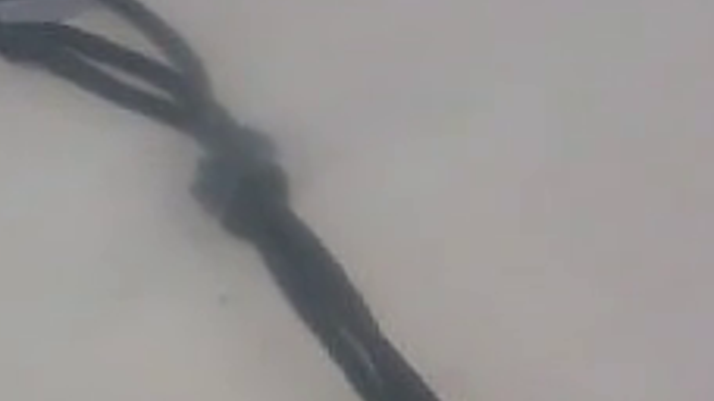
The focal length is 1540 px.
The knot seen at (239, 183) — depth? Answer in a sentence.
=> The distance between the lens and the knot seen at (239, 183) is 21 inches.
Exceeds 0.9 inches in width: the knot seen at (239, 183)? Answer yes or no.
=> Yes
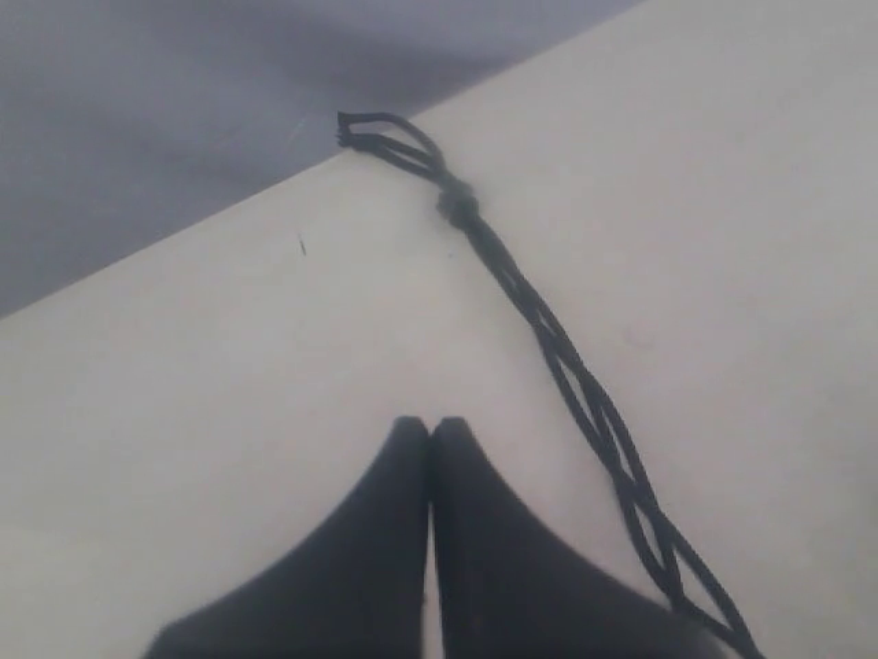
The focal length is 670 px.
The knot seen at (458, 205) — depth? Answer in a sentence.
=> The distance between the lens and the knot seen at (458, 205) is 21 inches.
